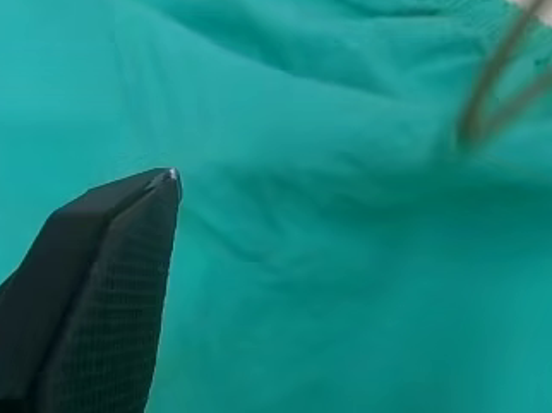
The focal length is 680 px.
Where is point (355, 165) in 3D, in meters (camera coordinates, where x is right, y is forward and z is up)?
(0.024, 0.202, 0.012)

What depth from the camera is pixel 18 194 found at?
22.7 cm

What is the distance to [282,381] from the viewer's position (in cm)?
19.1

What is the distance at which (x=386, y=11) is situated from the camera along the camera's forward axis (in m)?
0.265

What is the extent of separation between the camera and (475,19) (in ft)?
0.863

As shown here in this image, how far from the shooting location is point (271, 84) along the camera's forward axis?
8.91 inches

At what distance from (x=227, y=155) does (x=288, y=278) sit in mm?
44

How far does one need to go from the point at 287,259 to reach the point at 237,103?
56mm

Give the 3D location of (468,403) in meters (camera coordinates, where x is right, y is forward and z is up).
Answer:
(0.052, 0.185, -0.053)

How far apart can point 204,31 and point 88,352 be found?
0.209 metres

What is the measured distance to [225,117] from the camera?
0.734ft

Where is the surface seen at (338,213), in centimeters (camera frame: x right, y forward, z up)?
(1.9, 20.8, -0.2)

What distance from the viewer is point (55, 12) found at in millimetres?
264

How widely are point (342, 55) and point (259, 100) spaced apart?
0.042 m

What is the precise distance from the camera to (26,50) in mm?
256

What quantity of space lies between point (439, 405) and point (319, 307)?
0.138 feet

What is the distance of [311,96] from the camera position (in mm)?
219
